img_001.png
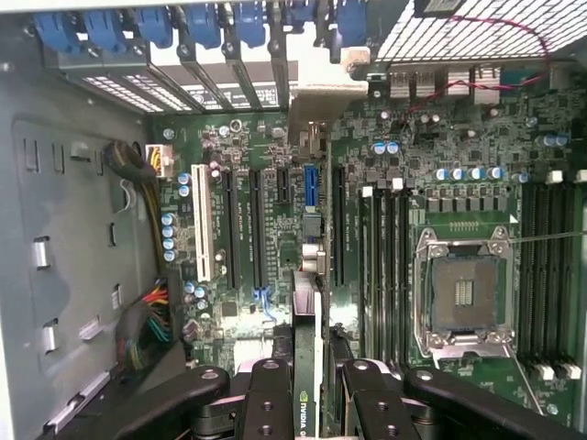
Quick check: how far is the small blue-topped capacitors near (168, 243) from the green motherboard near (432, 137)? 20.8cm
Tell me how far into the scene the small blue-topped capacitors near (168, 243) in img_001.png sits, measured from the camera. 26.9cm
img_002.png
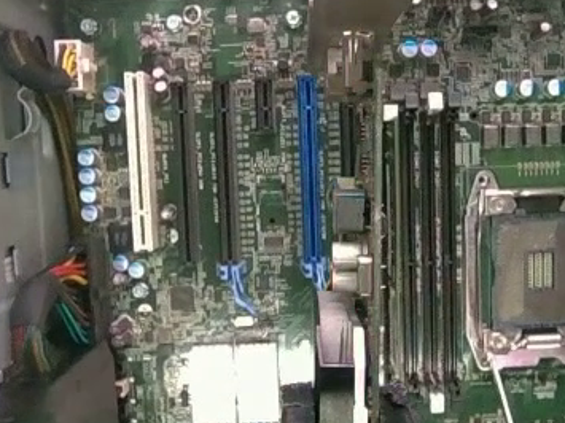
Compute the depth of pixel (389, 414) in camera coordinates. 13.2cm
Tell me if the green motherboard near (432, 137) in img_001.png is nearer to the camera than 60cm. yes
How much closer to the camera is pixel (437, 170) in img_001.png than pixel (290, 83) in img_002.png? 4.7cm
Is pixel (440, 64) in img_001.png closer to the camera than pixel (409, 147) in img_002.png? yes
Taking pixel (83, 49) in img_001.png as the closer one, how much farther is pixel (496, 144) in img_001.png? 11.1cm
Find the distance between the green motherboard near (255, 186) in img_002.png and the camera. 31.4cm
